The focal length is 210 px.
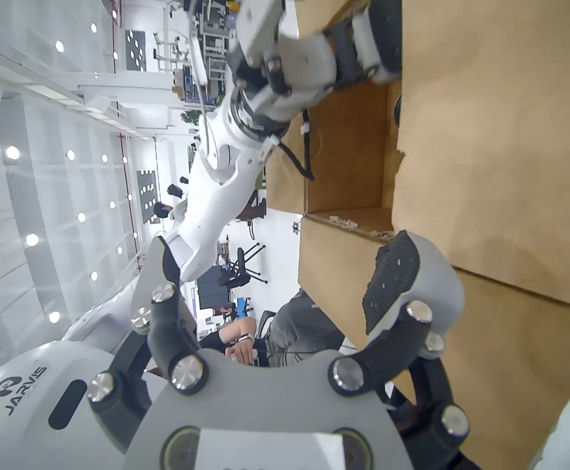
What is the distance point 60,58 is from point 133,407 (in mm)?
6041

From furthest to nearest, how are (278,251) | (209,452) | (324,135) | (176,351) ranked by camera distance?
1. (278,251)
2. (324,135)
3. (176,351)
4. (209,452)

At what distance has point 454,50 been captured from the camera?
109 millimetres

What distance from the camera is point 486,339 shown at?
0.110 m

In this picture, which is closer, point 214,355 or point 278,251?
point 214,355

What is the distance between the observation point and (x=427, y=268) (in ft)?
0.240

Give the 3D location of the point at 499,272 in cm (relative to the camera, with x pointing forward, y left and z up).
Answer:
(10.4, -12.1, -2.3)

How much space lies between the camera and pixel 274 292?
304.8 centimetres

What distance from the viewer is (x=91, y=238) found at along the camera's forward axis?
4.416 meters

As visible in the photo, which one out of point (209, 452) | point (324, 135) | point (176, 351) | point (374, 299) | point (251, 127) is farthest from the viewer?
point (324, 135)

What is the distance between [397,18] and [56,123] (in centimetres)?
571.8

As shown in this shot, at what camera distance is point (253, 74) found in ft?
0.479

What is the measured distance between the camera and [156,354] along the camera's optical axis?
6.5 centimetres

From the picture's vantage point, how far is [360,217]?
27.2cm

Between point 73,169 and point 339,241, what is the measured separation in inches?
224.86

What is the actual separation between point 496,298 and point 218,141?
288 millimetres

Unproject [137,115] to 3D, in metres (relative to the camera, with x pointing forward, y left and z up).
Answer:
(5.483, 3.719, 3.042)

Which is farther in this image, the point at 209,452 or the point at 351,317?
the point at 351,317

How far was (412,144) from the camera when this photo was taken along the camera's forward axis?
0.145 meters

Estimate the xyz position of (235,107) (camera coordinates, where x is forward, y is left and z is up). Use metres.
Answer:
(0.207, 0.041, 0.121)

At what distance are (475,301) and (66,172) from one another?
18.721ft

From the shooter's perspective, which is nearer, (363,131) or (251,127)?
(251,127)

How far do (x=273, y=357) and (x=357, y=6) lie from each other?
116.2cm
